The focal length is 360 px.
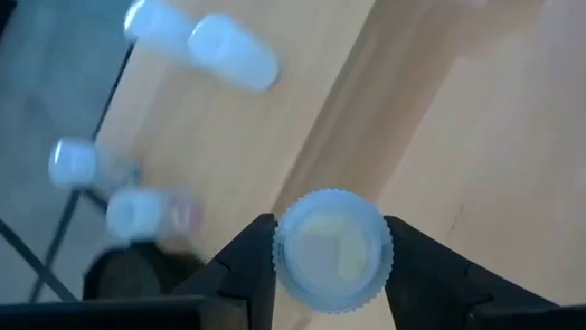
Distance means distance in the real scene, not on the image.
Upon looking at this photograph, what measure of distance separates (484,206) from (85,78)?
6.640 feet

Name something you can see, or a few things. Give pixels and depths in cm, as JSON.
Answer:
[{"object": "white-capped bottle", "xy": [332, 252], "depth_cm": 9.2}]

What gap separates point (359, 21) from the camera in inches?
9.70

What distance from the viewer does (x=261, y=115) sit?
0.891 ft

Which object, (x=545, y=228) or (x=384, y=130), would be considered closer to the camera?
(x=545, y=228)

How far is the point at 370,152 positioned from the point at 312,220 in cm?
30.1

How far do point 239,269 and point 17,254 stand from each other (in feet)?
7.993

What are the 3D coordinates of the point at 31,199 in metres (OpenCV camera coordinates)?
(-1.403, 0.186, 1.950)

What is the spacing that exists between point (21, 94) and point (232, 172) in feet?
7.824

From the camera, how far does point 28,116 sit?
2034 millimetres

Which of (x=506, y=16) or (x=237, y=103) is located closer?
(x=237, y=103)

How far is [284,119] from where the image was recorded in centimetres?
26.3

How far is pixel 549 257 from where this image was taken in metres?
0.307

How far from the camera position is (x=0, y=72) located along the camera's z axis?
2.193 metres

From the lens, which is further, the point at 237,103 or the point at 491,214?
the point at 491,214

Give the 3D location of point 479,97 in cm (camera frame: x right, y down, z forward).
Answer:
(17.9, -6.4, 34.4)

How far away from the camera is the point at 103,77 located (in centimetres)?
180.6

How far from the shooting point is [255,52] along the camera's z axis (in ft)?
0.815
